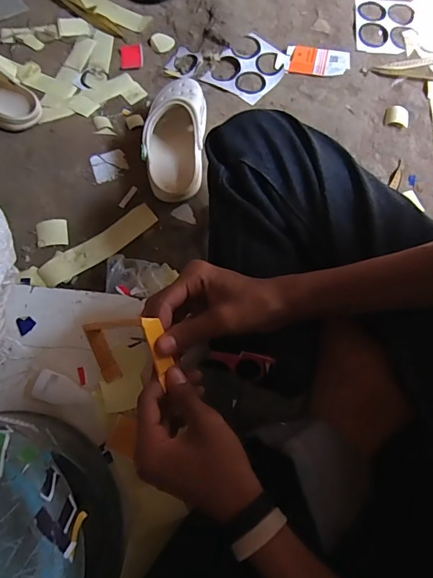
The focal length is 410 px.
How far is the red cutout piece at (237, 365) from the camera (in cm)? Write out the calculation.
Edges: (207, 357), (269, 370)
Real size ≈ 7.0 cm
Apparent size = √((269 - 207)² + (370 - 357)²) = 63 px
Depth = focal length · real size / apparent size = 410 · 7.0 / 63 = 45.6 cm
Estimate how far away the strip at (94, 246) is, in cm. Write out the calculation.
Edges: (42, 281), (153, 213)
Real size ≈ 20.7 cm
Apparent size = √((153 - 42)² + (281 - 213)²) = 130 px
Depth = focal length · real size / apparent size = 410 · 20.7 / 130 = 65.3 cm
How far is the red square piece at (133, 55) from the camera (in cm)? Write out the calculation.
Edges: (131, 44), (131, 69)
Real size ≈ 5.2 cm
Apparent size = 69 - 44 = 25 px
Depth = focal length · real size / apparent size = 410 · 5.2 / 25 = 85.3 cm
